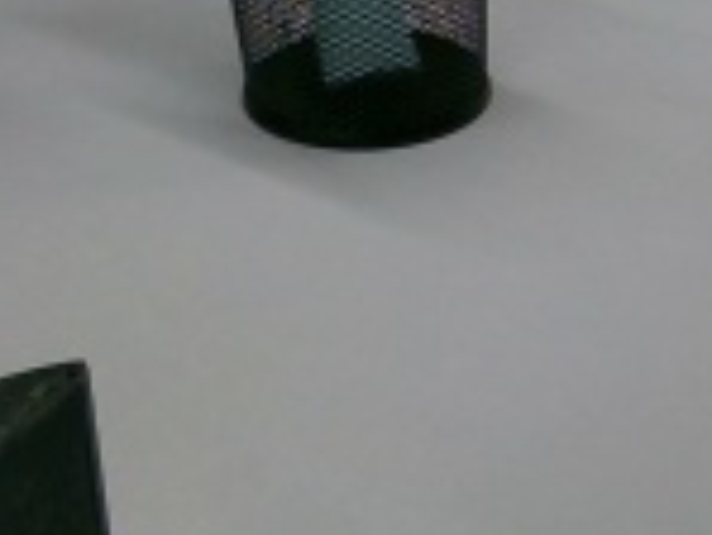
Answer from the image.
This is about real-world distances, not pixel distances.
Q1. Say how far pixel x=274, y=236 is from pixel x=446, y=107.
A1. Close to 76 mm.

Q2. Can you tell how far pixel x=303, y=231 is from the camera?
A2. Roughly 289 mm.

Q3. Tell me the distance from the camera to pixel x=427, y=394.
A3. It's 230 mm away.

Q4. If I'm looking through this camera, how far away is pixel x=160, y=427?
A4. Its depth is about 228 mm.

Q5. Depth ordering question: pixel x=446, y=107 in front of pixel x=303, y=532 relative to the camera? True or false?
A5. false

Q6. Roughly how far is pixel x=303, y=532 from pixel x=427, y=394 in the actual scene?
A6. Roughly 46 mm.

